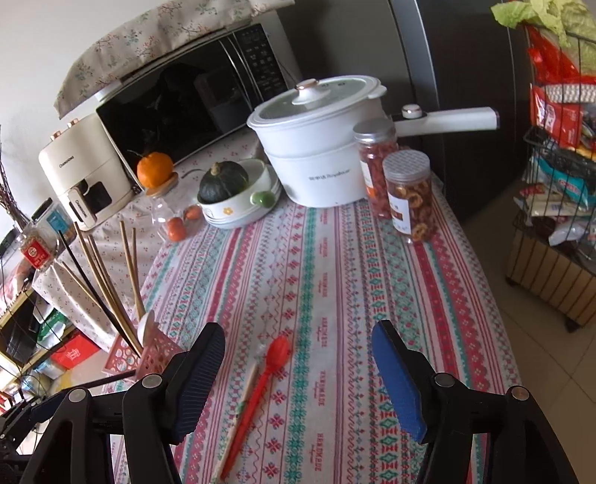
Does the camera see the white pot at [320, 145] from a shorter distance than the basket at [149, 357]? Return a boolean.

false

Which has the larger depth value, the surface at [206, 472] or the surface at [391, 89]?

surface at [391, 89]

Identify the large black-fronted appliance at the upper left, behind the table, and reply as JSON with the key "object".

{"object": "microwave oven"}

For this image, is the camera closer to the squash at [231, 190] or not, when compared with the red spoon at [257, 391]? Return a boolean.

false

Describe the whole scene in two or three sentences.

A table with a patterned cloth stands in a room with a microwave and other kitchen items, seen past two dark gripper fingers at the bottom. On the table are a cooking pot, two lidded jars, a bowl holding a dark green squash, a utensil holder with sticks, and a red spoon. A rack packed with bags and leafy greens stands on the tiled floor to the right.

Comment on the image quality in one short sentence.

The photo is evenly lit but a little soft, with fine details and small print hard to make out.

